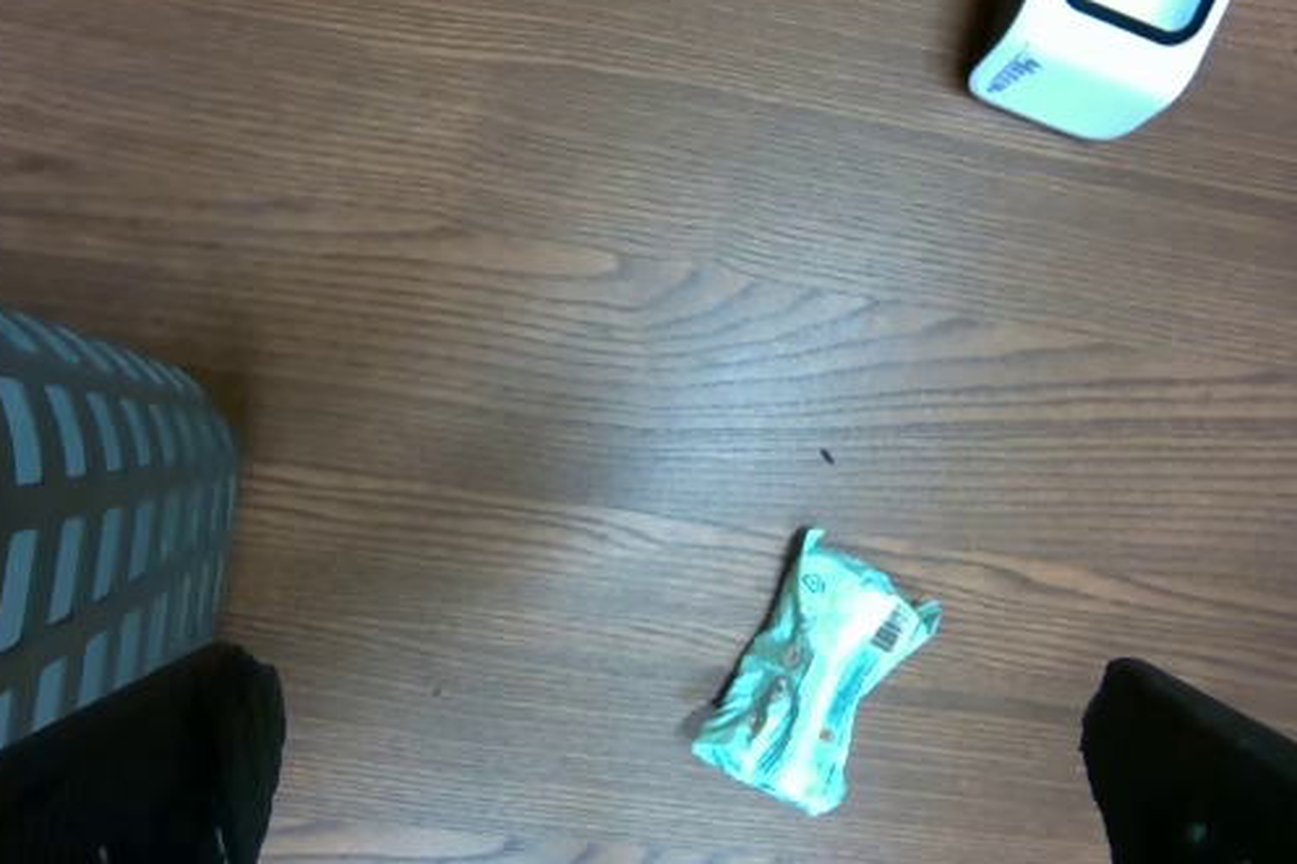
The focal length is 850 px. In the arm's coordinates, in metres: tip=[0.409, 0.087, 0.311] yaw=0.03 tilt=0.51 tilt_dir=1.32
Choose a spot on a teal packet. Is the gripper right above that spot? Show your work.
Teal packet: pixel (846, 627)
Going straight down, the gripper lands at: (575, 486)
Error right in the picture ≈ 0.125 m
Error up in the picture ≈ -0.065 m
Picture right, in the arm's axes = (cos(yaw), sin(yaw)) = (cos(0.03), sin(0.03)) = (1.000, 0.030)
Picture up, in the arm's axes = (-sin(yaw), cos(yaw)) = (-0.030, 1.000)
Move = error right × picture right + error up × picture up = 0.125 × (1.000, 0.030) + (-0.065) × (-0.030, 1.000) = (0.127, -0.061) m
New position = tip + move = (0.409, 0.087) + (0.127, -0.061) = (0.536, 0.026) m
Distance to move = √(0.127² + (-0.061)²) = 0.141 m
Lined up (within 0.02 m)? 0.141 ≥ 0.02, so no
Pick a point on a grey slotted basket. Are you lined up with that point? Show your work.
Grey slotted basket: pixel (92, 445)
Going straight down, the gripper lands at: (575, 486)
Error right in the picture ≈ -0.132 m
Error up in the picture ≈ 0.024 m
Picture right, in the arm's axes = (cos(yaw), sin(yaw)) = (cos(0.03), sin(0.03)) = (1.000, 0.030)
Picture up, in the arm's axes = (-sin(yaw), cos(yaw)) = (-0.030, 1.000)
Move = error right × picture right + error up × picture up = -0.132 × (1.000, 0.030) + 0.024 × (-0.030, 1.000) = (-0.133, 0.020) m
New position = tip + move = (0.409, 0.087) + (-0.133, 0.020) = (0.276, 0.107) m
Distance to move = √((-0.133)² + 0.020²) = 0.134 m
Lined up (within 0.02 m)? 0.134 ≥ 0.02, so no
